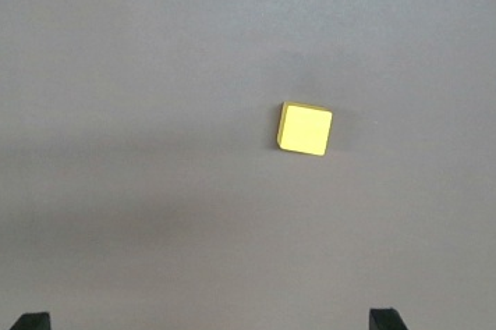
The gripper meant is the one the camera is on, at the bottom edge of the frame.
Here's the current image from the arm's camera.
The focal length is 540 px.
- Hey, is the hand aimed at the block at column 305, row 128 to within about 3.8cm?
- Nope
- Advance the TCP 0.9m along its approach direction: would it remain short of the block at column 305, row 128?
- Nope
